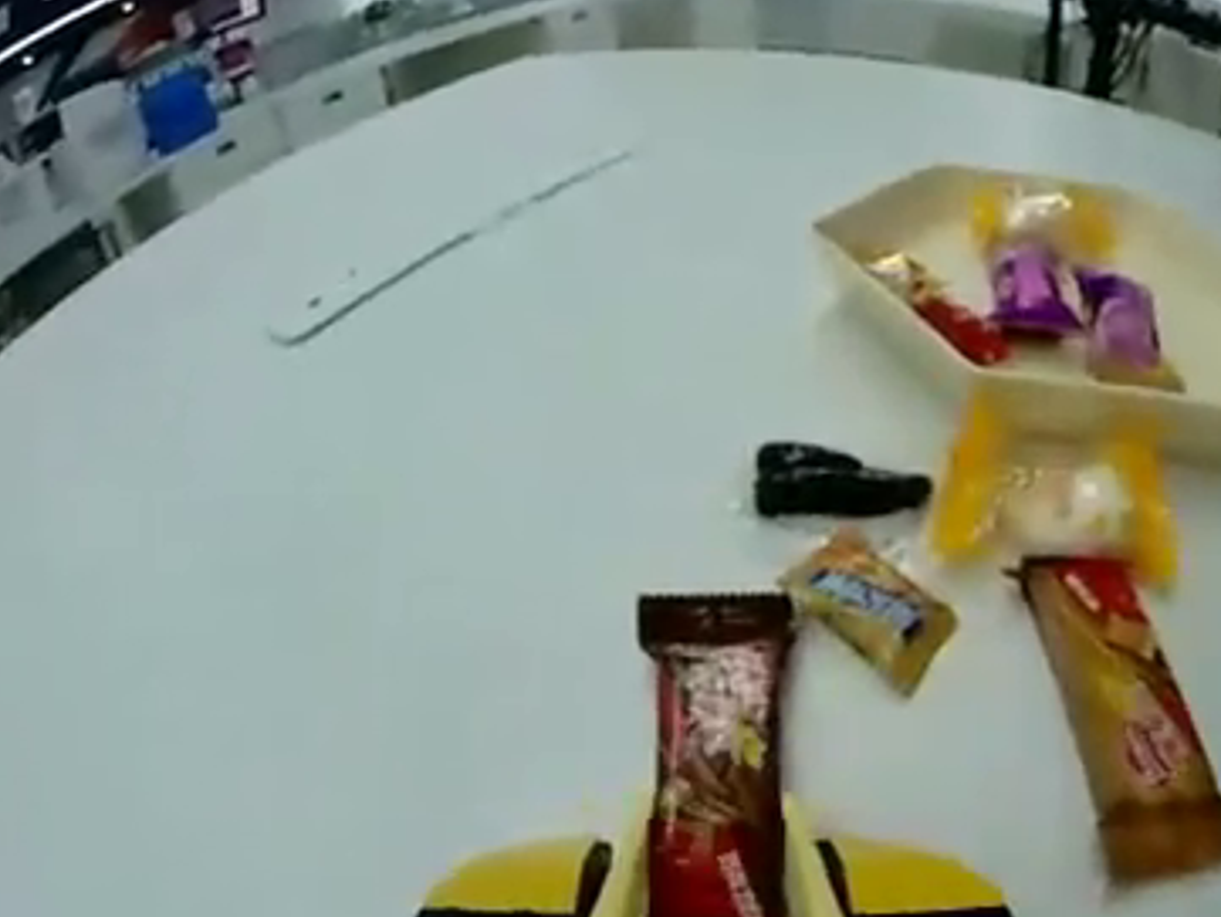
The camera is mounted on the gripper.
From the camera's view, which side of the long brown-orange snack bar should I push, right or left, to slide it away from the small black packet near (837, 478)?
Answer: left
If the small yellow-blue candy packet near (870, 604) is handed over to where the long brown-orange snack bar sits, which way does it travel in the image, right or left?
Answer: right
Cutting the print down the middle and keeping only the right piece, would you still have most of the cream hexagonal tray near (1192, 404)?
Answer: yes
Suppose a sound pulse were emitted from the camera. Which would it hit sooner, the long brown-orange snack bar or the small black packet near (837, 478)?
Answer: the long brown-orange snack bar
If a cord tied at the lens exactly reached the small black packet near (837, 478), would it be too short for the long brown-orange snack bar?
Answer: no
